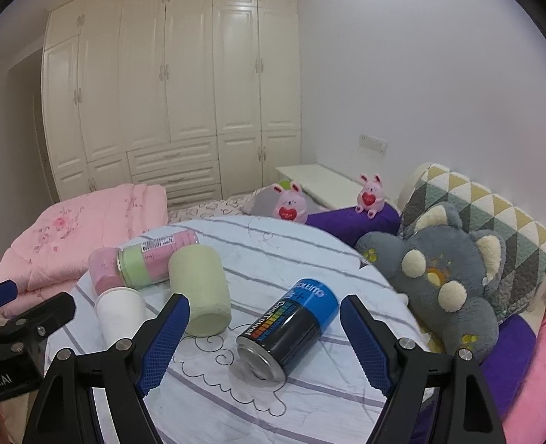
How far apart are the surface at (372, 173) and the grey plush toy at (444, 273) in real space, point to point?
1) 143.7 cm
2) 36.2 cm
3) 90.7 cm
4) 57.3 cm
3
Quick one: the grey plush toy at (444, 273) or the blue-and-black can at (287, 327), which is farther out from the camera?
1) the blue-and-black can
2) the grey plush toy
2
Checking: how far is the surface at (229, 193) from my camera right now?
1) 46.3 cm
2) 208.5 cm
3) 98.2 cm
2
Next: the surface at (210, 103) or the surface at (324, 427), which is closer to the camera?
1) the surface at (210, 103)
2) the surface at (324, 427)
2
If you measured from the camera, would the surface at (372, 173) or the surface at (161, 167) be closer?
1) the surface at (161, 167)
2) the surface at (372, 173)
2
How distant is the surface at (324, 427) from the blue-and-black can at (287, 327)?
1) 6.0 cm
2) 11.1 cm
2
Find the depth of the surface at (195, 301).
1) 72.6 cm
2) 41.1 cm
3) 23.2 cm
3
